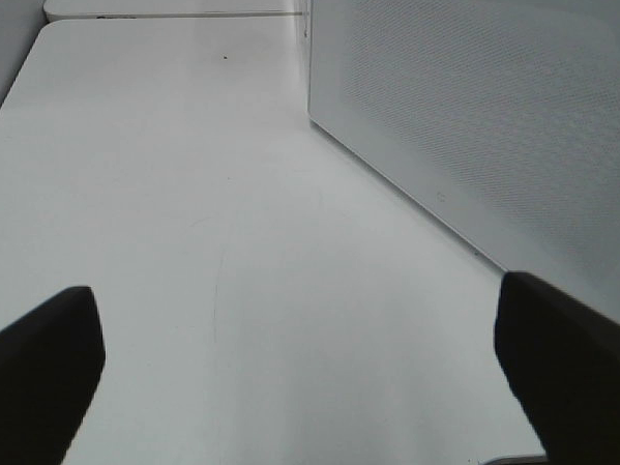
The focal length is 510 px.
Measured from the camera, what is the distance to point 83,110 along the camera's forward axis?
570mm

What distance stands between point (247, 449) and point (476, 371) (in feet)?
0.580

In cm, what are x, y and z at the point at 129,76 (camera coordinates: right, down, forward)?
(-21.9, -19.0, 61.1)

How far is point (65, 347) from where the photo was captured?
0.105 meters

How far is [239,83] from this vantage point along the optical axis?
1.988ft

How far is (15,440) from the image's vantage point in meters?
0.089

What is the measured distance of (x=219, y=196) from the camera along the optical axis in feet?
1.623

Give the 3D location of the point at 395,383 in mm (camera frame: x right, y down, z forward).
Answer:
(63, 111, 387)

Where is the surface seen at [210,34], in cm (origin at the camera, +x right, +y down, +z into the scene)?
(-13.3, -26.4, 67.0)

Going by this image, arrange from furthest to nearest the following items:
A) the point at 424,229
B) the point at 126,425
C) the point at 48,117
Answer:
the point at 48,117
the point at 424,229
the point at 126,425

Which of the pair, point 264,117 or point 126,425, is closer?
point 126,425

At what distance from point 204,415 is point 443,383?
0.175 metres

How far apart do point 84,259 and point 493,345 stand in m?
0.347

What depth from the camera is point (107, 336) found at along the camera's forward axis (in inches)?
15.89

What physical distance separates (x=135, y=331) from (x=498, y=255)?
0.291 meters

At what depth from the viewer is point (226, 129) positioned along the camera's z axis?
555 millimetres

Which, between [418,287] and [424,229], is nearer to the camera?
[418,287]

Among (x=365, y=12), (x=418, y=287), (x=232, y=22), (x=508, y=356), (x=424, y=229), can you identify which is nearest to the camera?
(x=508, y=356)

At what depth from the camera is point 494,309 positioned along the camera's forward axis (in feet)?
1.401

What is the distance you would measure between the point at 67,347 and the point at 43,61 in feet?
2.088

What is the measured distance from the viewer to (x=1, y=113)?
22.17 inches

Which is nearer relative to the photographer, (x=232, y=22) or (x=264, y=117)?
(x=264, y=117)

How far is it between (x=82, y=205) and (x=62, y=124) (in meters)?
0.128
